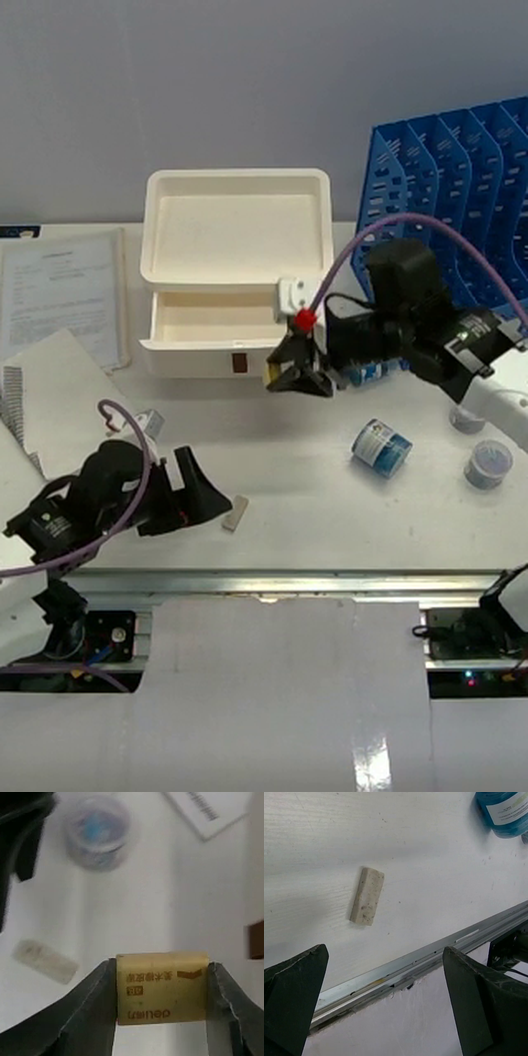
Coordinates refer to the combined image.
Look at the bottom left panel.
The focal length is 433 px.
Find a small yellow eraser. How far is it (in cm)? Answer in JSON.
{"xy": [162, 993], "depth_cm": 14.6}
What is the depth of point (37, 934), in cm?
42.4
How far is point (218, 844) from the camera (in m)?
0.488
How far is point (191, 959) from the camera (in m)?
0.147
